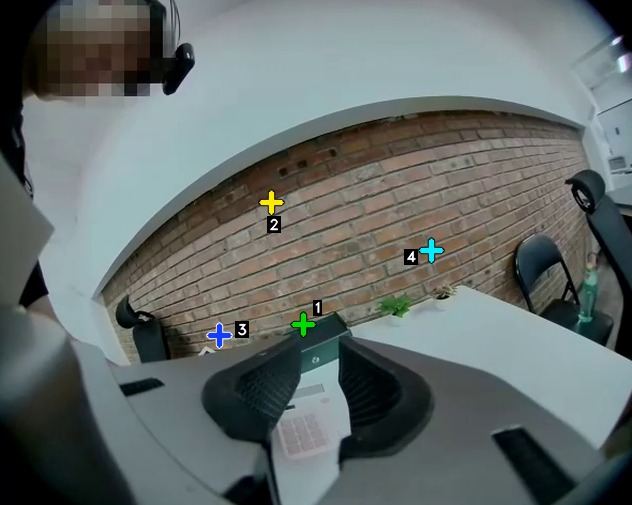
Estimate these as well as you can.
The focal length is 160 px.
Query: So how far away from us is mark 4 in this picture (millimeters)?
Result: 533
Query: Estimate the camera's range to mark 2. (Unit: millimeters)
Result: 605
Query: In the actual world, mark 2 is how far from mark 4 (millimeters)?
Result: 641
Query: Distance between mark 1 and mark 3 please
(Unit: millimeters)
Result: 455
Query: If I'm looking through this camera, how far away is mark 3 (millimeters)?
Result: 687
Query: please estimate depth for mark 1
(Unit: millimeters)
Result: 617
